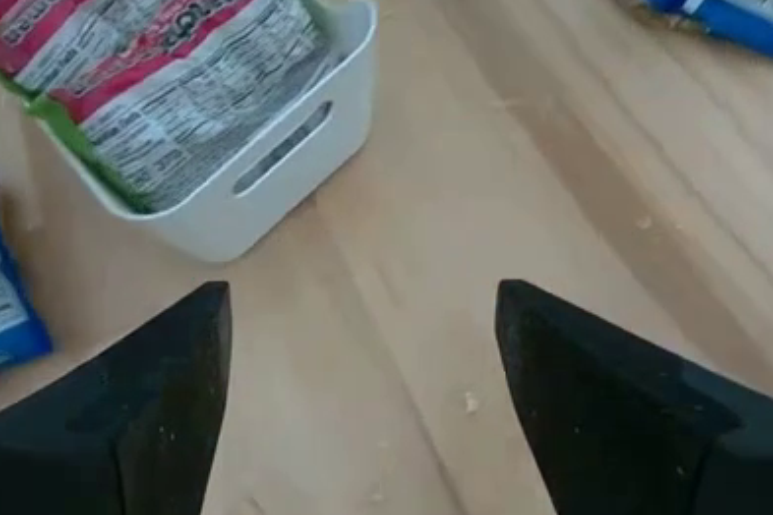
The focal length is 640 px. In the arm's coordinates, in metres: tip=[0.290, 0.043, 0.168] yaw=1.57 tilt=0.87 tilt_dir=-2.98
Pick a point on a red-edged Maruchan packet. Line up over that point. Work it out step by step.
Red-edged Maruchan packet: pixel (174, 103)
Where the gripper would land: (414, 439)
Offset right in the image ≈ -0.089 m
Offset up in the image ≈ 0.125 m
Image right, in the arm's axes = (cos(yaw), sin(yaw)) = (cos(1.57), sin(1.57)) = (0.001, 1.000)
Image up, in the arm's axes = (-sin(yaw), cos(yaw)) = (-1.000, 0.001)
Move = offset right × image right + offset up × image up = -0.089 × (0.001, 1.000) + 0.125 × (-1.000, 0.001) = (-0.125, -0.089) m
New position = tip + move = (0.290, 0.043) + (-0.125, -0.089) = (0.165, -0.046) m
Length of the move = √((-0.125)² + (-0.089)²) = 0.153 m
Lined up before moving (within 0.02 m)? 0.153 ≥ 0.02, so no
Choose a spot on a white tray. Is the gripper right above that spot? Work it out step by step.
White tray: pixel (231, 211)
Where the gripper would land: (414, 439)
Offset right in the image ≈ -0.070 m
Offset up in the image ≈ 0.087 m
Image right, in the arm's axes = (cos(yaw), sin(yaw)) = (cos(1.57), sin(1.57)) = (0.001, 1.000)
Image up, in the arm's axes = (-sin(yaw), cos(yaw)) = (-1.000, 0.001)
Move = offset right × image right + offset up × image up = -0.070 × (0.001, 1.000) + 0.087 × (-1.000, 0.001) = (-0.087, -0.070) m
New position = tip + move = (0.290, 0.043) + (-0.087, -0.070) = (0.203, -0.027) m
Length of the move = √((-0.087)² + (-0.070)²) = 0.112 m
Lined up (within 0.02 m)? 0.112 ≥ 0.02, so no
